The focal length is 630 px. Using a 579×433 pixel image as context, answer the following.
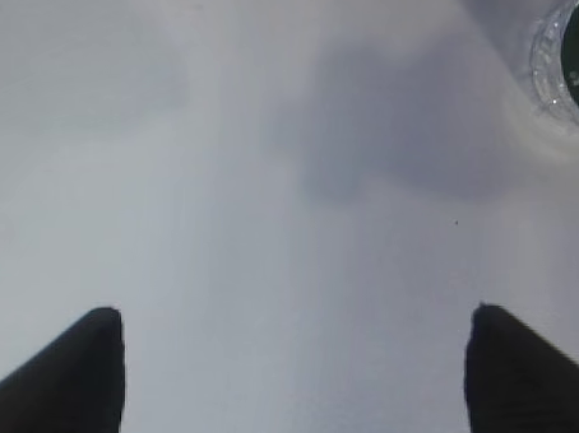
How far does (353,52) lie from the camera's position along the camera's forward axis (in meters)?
0.253

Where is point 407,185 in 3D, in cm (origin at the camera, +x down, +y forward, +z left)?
(-1.3, 26.1, -4.9)

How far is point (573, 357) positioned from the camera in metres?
0.280

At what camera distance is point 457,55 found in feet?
0.848

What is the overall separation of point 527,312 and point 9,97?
0.750 feet

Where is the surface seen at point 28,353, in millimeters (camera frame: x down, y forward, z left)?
(53, 247, 101)

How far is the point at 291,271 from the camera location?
0.847ft

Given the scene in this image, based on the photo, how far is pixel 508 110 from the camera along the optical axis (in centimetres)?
26.4

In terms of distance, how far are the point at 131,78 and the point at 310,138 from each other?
2.92 inches

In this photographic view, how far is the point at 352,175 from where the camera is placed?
258mm

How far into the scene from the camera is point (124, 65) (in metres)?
0.241

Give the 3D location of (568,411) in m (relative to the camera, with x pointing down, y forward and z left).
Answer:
(0.025, 0.084, -0.036)

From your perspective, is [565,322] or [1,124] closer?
[1,124]

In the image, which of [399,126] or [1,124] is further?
[399,126]

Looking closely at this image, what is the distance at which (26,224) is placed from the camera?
9.53 inches

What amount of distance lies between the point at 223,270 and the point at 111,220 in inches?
1.90

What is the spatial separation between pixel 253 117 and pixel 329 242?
0.197 feet

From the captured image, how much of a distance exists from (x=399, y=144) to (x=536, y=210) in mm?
67

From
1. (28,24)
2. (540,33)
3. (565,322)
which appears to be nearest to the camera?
(28,24)

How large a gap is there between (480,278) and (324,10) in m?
0.130

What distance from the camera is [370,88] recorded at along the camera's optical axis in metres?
0.255

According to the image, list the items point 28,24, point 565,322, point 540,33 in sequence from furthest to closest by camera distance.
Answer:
point 565,322
point 540,33
point 28,24
